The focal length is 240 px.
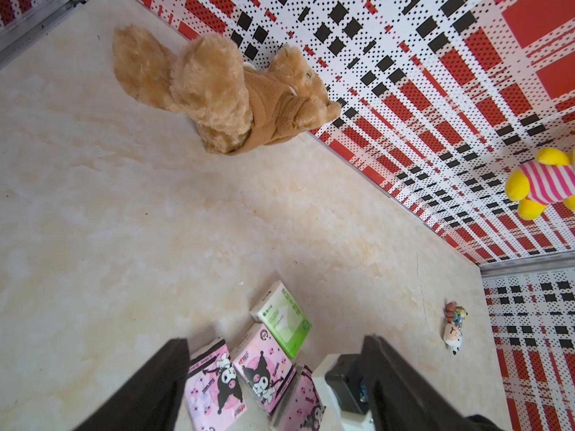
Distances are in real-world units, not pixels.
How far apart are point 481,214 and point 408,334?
413 millimetres

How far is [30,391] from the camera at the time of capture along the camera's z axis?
0.605 feet

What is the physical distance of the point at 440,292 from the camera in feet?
2.088

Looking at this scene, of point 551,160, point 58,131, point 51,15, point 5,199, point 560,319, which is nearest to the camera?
point 5,199

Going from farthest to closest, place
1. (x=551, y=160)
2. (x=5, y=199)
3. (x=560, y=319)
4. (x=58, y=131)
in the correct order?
(x=560, y=319) → (x=551, y=160) → (x=58, y=131) → (x=5, y=199)

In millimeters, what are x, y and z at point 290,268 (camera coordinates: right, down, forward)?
(3, 76, 377)

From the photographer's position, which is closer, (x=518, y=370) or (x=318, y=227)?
(x=318, y=227)

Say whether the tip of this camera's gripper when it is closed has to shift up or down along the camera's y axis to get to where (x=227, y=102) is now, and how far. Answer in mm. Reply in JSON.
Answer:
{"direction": "up", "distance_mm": 146}

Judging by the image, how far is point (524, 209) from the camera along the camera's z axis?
1.608ft

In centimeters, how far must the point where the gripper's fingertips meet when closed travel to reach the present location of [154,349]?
21.2

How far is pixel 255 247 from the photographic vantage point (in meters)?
0.351

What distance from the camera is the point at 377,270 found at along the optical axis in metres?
0.509

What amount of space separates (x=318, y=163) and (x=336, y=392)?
1.250ft

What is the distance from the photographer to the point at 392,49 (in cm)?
39.9

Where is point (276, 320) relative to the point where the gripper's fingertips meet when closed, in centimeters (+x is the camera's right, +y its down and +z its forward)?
(-0.9, 7.4, 21.0)

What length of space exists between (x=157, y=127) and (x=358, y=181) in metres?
0.424

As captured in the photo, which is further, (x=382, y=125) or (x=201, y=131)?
(x=382, y=125)

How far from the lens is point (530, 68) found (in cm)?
38.8

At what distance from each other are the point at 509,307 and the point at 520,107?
2.096 ft

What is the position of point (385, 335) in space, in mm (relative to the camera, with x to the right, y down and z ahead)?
(179, 206, 460)

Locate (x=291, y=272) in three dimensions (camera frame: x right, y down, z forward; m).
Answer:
(0.005, 0.083, 0.376)

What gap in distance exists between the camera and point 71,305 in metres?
0.214

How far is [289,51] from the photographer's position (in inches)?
13.99

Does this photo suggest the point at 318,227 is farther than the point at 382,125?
No

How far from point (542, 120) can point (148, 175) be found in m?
0.653

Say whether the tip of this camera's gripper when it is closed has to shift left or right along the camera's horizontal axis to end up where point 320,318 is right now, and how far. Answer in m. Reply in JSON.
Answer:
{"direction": "right", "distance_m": 0.056}

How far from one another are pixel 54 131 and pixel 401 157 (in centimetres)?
62.4
